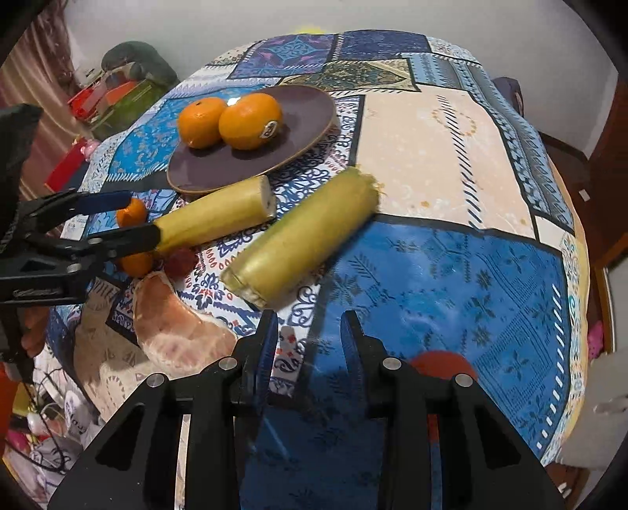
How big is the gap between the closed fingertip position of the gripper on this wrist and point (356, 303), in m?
0.033

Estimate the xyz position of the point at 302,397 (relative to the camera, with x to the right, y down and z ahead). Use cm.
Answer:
(-0.3, 7.6, 11.9)

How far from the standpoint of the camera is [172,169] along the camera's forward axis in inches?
8.98

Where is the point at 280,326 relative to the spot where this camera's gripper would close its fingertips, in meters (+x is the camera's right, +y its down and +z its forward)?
(-0.017, 0.004, 0.013)

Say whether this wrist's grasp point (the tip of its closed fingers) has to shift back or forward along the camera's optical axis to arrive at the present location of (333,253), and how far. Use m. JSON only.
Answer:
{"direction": "forward", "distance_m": 0.031}

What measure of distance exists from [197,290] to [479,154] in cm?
27.6

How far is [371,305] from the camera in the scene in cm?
14.0

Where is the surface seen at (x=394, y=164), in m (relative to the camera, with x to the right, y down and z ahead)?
(0.074, -0.081, 0.187)

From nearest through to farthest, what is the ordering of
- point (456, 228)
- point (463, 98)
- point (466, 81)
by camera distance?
point (456, 228)
point (463, 98)
point (466, 81)

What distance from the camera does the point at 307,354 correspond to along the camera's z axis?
13.3 centimetres

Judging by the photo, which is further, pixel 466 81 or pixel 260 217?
pixel 466 81

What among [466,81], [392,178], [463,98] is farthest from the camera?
[466,81]

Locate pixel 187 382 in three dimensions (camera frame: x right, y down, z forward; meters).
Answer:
(-0.042, 0.043, 0.070)

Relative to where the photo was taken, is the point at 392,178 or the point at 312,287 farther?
the point at 392,178

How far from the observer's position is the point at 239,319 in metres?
0.145

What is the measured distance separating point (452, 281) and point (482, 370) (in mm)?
62

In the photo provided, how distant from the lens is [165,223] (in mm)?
164

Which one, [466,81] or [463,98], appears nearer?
[463,98]

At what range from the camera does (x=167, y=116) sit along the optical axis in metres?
0.329

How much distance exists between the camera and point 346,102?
0.244m

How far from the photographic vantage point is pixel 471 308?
0.126 m

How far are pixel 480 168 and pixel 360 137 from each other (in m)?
0.120

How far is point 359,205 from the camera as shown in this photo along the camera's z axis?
14.8 centimetres

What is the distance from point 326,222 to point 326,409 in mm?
107

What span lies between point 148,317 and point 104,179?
1.108 feet

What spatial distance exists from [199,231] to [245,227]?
0.111ft

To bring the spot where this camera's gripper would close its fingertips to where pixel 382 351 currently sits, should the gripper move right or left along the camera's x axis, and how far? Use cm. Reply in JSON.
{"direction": "right", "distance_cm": 2.8}
